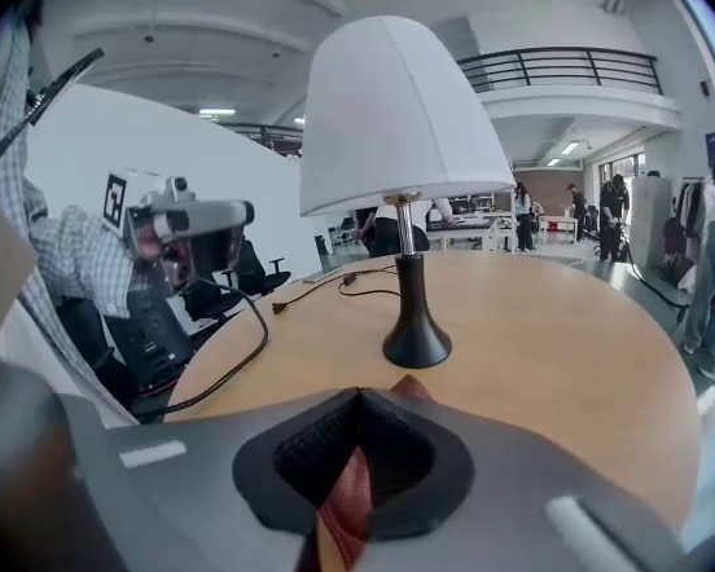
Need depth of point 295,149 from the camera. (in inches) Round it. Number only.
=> 169
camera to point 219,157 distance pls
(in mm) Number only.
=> 1897
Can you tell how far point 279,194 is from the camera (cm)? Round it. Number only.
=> 270
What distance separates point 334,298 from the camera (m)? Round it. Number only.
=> 0.49
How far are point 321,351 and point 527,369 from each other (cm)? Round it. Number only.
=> 27
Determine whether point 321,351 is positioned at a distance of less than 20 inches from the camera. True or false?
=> true
